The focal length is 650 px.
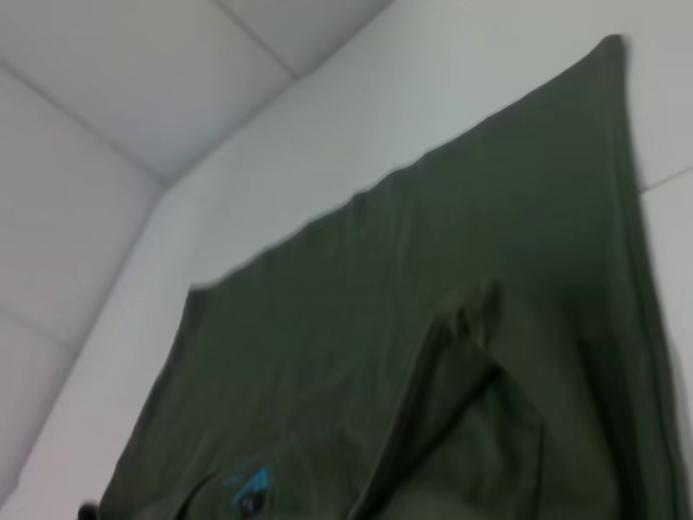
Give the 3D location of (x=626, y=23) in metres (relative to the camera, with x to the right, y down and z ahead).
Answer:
(0.187, -0.164, 0.453)

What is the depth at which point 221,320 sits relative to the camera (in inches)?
26.39

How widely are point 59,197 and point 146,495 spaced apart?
0.679m

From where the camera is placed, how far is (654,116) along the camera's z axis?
0.378 m

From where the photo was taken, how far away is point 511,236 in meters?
0.407

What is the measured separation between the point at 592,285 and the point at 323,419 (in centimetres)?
19.9

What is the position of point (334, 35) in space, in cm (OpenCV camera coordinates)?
(-2.7, -32.3, 93.7)

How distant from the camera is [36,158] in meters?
1.083

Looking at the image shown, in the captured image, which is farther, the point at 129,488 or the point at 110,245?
the point at 110,245

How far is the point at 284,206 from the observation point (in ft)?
2.409

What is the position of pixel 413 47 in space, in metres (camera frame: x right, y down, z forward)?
(0.066, -0.237, 0.726)

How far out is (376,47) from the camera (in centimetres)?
81.9

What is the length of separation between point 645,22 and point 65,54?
3.029 ft

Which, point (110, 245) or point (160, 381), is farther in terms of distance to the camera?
point (110, 245)

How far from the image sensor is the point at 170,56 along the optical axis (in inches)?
40.34

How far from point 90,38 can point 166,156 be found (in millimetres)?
236

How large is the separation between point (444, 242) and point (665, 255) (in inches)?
6.51

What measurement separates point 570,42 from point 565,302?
0.798 feet

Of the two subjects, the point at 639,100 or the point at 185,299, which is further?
the point at 185,299

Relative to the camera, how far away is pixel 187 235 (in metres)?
0.957

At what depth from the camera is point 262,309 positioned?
0.613 meters

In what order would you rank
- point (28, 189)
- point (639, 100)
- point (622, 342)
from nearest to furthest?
point (622, 342)
point (639, 100)
point (28, 189)

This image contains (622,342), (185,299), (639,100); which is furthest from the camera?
(185,299)
